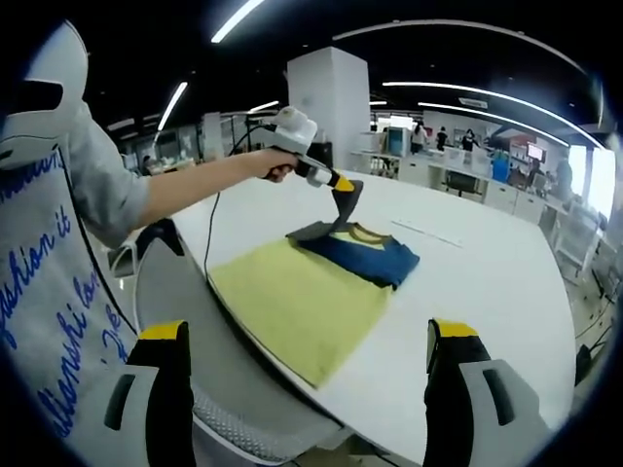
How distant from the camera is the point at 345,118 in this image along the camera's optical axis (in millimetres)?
2813

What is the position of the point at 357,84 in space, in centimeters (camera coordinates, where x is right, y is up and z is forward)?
(84.3, 253.3, 273.6)

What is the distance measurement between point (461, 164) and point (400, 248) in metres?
2.190

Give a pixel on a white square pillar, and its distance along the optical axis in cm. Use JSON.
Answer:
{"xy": [326, 102], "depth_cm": 267.9}

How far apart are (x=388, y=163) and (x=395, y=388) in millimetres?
4411

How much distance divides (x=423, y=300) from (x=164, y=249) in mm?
548

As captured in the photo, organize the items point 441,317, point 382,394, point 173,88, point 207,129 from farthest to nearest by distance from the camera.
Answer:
point 207,129 > point 173,88 > point 441,317 > point 382,394

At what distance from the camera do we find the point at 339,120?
2.753m

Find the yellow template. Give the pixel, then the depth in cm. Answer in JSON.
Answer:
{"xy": [297, 302], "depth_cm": 37.8}

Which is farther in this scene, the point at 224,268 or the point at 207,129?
the point at 207,129

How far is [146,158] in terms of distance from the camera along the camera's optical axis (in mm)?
4646

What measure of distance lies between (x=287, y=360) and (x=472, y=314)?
0.359 m

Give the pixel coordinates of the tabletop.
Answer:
[496,282]

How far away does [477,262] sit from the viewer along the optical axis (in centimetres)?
42.5

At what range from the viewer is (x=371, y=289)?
0.395 m

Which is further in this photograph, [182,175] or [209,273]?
[209,273]

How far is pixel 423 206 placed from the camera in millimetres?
789

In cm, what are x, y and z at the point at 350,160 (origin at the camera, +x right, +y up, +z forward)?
(70.5, 120.8, 317.6)

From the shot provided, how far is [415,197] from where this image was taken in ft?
2.962

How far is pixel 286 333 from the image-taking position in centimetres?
31.3
